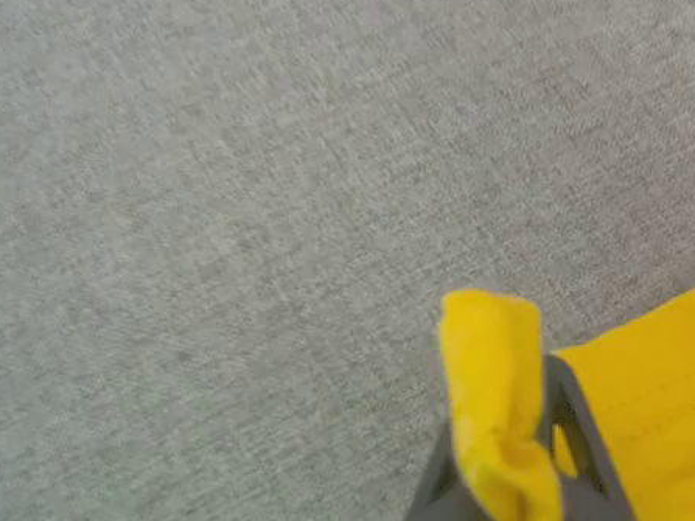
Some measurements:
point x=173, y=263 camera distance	6.0 in.
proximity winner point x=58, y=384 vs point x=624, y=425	Point x=624, y=425.
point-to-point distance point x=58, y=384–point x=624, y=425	3.8 in.
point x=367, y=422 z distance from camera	5.3 in.
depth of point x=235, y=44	6.7 in.
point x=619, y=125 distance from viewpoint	5.8 in.
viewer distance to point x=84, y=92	6.7 in.
